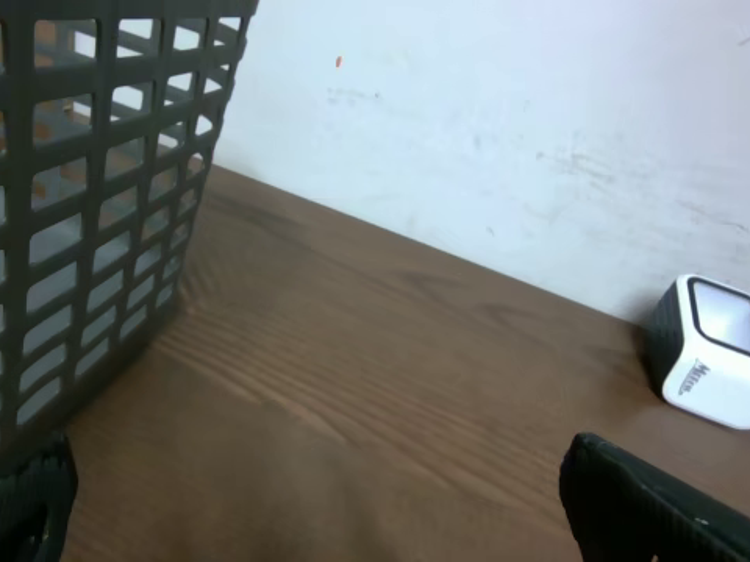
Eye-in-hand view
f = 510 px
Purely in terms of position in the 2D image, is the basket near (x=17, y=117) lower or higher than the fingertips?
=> higher
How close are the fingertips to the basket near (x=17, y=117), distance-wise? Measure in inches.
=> 4.9
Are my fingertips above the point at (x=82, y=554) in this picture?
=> yes
